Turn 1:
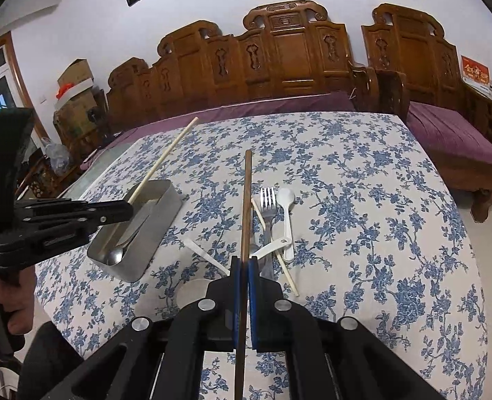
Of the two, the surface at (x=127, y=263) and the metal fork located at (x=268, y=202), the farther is the metal fork located at (x=268, y=202).
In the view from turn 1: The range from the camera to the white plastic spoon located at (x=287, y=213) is 321 mm.
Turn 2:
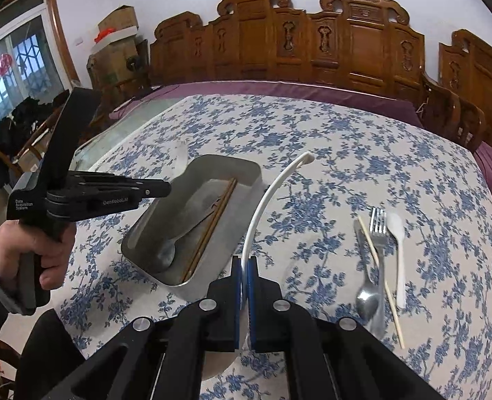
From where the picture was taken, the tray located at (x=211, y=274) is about 230 mm away.
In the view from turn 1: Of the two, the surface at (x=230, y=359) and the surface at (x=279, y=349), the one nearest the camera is the surface at (x=279, y=349).
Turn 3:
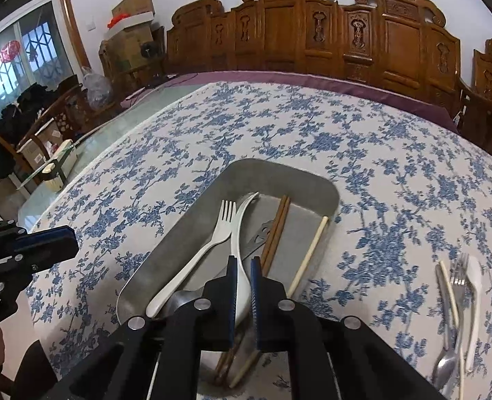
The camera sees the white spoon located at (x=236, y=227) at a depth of 219 mm.
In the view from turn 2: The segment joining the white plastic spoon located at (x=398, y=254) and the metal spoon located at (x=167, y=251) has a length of 314 mm.
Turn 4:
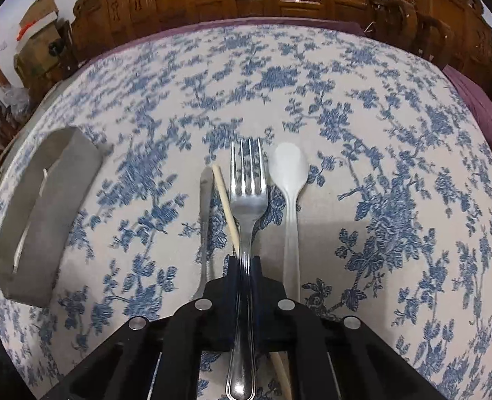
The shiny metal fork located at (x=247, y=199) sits 151 mm from the camera.
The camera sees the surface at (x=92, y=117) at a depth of 272 mm.
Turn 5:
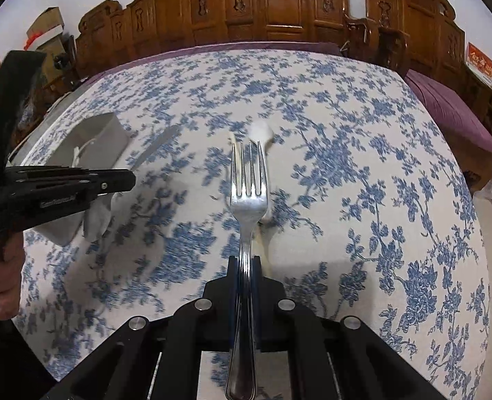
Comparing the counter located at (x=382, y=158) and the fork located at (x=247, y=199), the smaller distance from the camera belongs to the fork.
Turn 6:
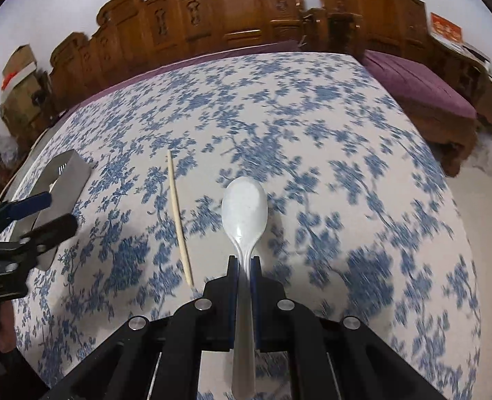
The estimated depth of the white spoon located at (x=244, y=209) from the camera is 137 mm.
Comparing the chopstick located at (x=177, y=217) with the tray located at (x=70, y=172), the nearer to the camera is the chopstick.
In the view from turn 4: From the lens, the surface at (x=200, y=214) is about 157 mm away.
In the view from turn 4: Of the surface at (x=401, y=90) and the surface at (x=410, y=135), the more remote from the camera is the surface at (x=401, y=90).
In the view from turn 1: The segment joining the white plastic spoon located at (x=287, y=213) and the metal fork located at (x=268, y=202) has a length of 53 mm.
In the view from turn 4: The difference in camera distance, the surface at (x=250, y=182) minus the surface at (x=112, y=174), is -35 mm.
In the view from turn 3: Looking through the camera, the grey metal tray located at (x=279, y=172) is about 225 mm away.
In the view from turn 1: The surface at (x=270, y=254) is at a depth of 284 mm.
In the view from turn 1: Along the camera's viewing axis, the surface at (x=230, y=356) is 192 mm out.
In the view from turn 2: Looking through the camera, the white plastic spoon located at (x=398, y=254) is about 219 mm away.
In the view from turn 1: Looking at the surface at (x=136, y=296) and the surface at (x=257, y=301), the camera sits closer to the surface at (x=257, y=301).
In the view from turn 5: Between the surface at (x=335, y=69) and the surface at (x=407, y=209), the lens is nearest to the surface at (x=407, y=209).
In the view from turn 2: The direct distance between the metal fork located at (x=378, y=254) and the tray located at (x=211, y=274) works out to 214 mm.
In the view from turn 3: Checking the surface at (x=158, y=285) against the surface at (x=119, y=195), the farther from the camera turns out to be the surface at (x=119, y=195).
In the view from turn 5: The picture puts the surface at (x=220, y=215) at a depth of 201 mm.
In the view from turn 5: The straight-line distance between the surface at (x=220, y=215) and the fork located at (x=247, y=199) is 63 mm.
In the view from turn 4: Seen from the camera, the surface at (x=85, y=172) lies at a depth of 183 mm.
